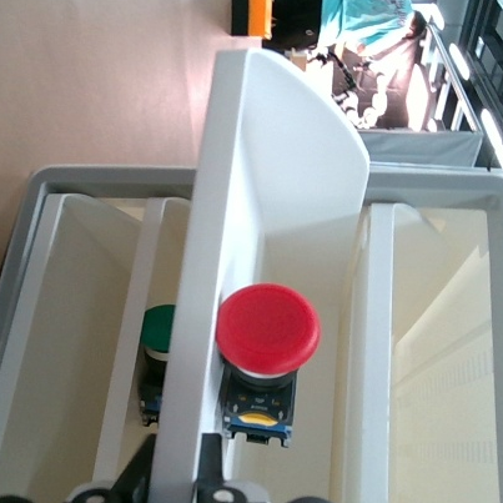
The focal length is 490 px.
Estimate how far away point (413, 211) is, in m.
0.278
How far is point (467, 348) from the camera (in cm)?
30.7
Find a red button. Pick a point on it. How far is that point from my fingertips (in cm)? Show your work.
Where the fingertips would meet: at (180, 461), depth ≈ 16.4 cm
Red button: at (270, 326), depth ≈ 16.2 cm
Ahead = object depth - fingertip depth = 16.2 - 16.4 = -0.2 cm
Right of the fingertips ≈ 3.0 cm
Down from the fingertips ≈ -4.6 cm
Distance = √(ahead² + right² + down²) = √((-0.2)² + 3.0² + (-4.6)²) = 5.5 cm
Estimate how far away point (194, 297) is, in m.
0.150
